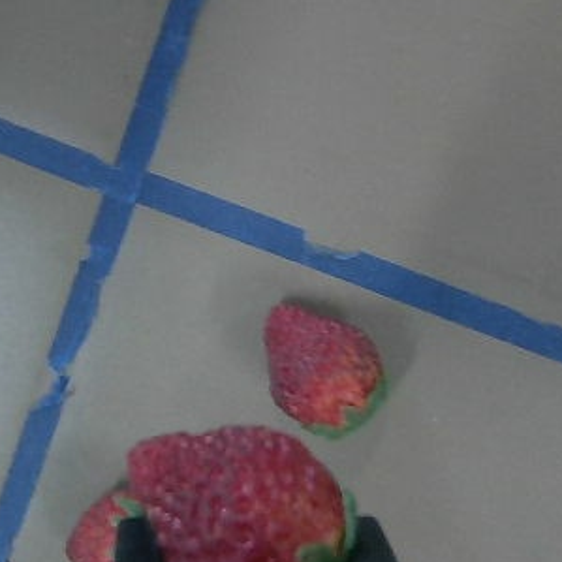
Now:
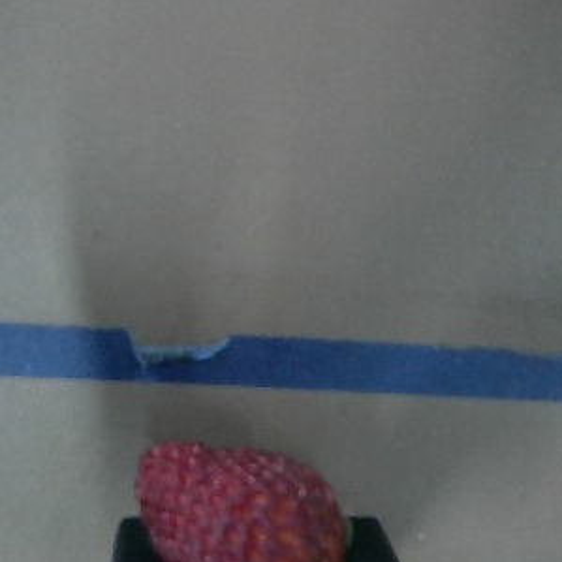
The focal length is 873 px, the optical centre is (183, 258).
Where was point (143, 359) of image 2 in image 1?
[307, 250]
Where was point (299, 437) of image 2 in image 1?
[379, 327]
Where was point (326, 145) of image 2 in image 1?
[443, 158]
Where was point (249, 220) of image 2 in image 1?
[389, 188]
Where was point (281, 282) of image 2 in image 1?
[396, 229]
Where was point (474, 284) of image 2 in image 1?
[504, 263]
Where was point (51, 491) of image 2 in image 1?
[228, 316]
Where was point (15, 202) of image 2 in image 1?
[271, 140]
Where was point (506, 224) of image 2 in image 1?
[530, 233]
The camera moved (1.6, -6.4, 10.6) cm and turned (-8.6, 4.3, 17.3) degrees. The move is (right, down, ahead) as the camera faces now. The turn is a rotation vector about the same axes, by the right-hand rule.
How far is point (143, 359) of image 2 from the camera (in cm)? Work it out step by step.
Match in image 1: (307, 250)
Lens distortion: small
Without the rotation = (307, 250) rotated by (8.6, -4.3, -17.3) degrees = (215, 93)
Parallax in y = 93 − 359 = -266 px
Pixels from centre = 93 − 258 = -165 px
Depth = (focal length × move down − pixels from centre × move ahead) / parallax = (873 × (-6.4) − (-165) × 10.6) / (-266) = (-5587.2 − (-1749)) / (-266) = -3838.2 / (-266) = 14.4 cm
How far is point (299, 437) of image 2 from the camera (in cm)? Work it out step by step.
Match in image 1: (379, 327)
Lens distortion: small
Without the rotation = (379, 327) rotated by (8.6, -4.3, -17.3) degrees = (305, 146)
Parallax in y = 146 − 437 = -291 px
Pixels from centre = 146 − 258 = -112 px
Depth = (focal length × move down − pixels from centre × move ahead) / parallax = (873 × (-6.4) − (-112) × 10.6) / (-291) = (-5587.2 − (-1187.2)) / (-291) = -4400 / (-291) = 15.1 cm
